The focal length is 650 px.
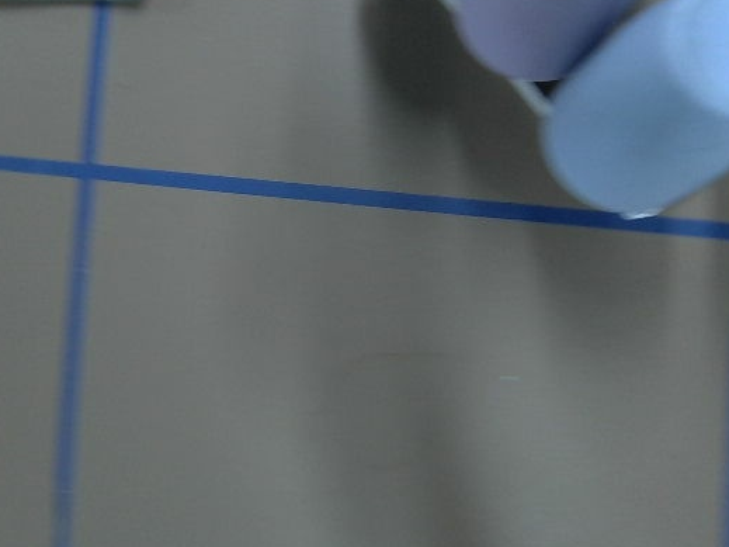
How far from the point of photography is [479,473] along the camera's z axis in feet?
1.27

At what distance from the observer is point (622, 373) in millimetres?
372

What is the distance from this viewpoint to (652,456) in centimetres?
37.0

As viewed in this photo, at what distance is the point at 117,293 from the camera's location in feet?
1.35

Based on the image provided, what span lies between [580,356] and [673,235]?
0.09m

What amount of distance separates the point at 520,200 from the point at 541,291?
0.179ft

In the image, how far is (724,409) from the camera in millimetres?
366

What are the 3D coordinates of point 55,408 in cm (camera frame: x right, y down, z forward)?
(-19.5, 8.5, 40.5)

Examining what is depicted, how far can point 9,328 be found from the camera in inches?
16.16

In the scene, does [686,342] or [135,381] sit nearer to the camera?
[686,342]

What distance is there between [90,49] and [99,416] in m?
0.23

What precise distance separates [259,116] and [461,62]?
0.13 m

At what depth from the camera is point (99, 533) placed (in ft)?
1.35

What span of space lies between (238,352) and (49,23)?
0.25 meters

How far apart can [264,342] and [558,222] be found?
0.622 ft

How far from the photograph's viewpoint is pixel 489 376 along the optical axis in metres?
0.39

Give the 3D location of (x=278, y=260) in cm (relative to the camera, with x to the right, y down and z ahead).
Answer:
(-5.3, -0.8, 40.1)

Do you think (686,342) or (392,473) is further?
(392,473)

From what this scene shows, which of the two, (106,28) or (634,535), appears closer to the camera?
(634,535)

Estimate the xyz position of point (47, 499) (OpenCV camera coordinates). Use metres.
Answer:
(-0.201, 0.143, 0.407)

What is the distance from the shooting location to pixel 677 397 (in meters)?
0.37
